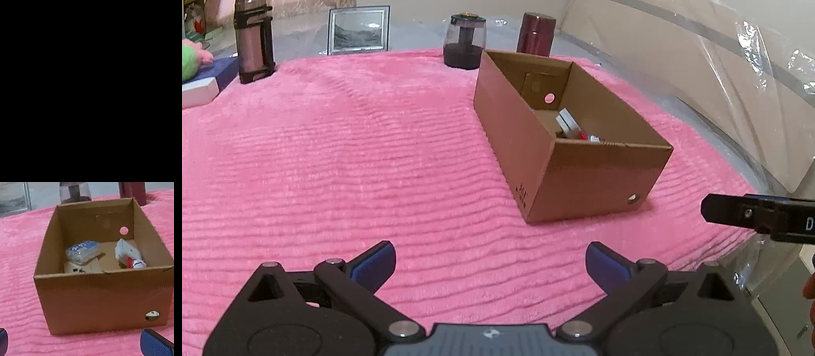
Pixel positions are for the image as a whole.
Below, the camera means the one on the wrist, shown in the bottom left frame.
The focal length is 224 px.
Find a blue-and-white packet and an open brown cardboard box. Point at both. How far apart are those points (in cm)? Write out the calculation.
Blue-and-white packet: at (82, 250), depth ≈ 54.3 cm
Open brown cardboard box: at (105, 301), depth ≈ 34.1 cm
Difference across the image ≈ 10.5 cm
Depth difference = 54.3 - 34.1 = 20.2 cm
Total distance = √(difference across the image² + depth difference²) = √(10.5² + 20.2²) = 22.8 cm
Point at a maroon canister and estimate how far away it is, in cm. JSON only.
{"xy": [131, 183], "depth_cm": 82.3}
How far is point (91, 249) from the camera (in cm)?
55.4
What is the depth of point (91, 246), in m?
0.563
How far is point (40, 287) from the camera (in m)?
0.332
